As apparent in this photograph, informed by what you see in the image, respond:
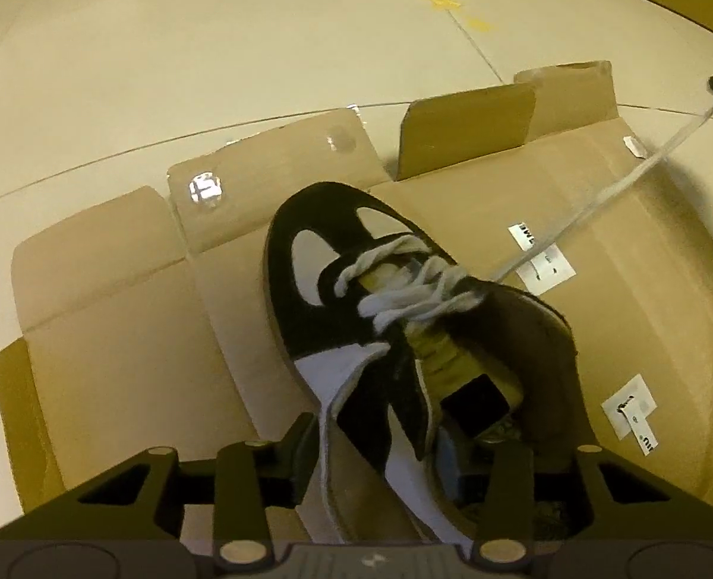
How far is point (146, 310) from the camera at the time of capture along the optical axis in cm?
25.3

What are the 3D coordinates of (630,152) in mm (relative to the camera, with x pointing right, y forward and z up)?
(274, 369, 144)

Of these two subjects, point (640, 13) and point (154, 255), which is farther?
point (640, 13)

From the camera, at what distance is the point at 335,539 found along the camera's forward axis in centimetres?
20.7

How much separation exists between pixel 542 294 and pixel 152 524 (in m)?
0.278

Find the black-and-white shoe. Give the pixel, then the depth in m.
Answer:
(385, 323), 0.186 m

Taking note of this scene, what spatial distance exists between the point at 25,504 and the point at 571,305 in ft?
1.204

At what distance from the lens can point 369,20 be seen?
42.7 centimetres

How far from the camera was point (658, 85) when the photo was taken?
46.6 centimetres

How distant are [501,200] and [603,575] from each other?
0.302 meters

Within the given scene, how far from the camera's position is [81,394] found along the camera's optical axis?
22.4 centimetres

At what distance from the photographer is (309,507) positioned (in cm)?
21.5

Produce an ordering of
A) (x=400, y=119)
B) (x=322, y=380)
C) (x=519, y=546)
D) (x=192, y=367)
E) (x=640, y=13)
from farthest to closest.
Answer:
(x=640, y=13), (x=400, y=119), (x=192, y=367), (x=322, y=380), (x=519, y=546)

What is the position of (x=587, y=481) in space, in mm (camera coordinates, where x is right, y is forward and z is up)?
(45, 72, -37)

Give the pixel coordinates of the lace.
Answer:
(619, 188)

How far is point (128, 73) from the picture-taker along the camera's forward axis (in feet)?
1.183

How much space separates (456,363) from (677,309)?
0.251 m

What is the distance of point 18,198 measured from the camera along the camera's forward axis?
28.7 cm

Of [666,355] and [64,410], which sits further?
[666,355]
